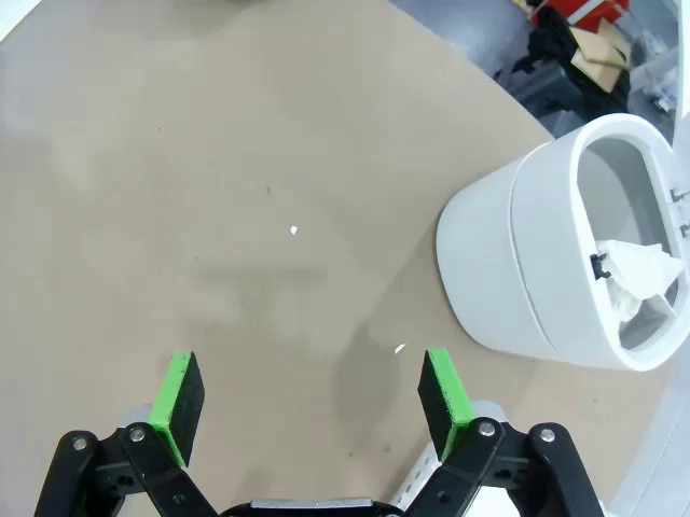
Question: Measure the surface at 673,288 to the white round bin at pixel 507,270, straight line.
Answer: 4.7 in.

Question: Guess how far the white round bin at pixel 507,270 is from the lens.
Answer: 7.7 in.

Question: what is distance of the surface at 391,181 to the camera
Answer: 10.6 in.

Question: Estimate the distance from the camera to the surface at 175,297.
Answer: 9.0 in.

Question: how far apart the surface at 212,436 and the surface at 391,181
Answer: 8.3 in.

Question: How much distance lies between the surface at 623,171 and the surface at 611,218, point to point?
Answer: 1.5 in.

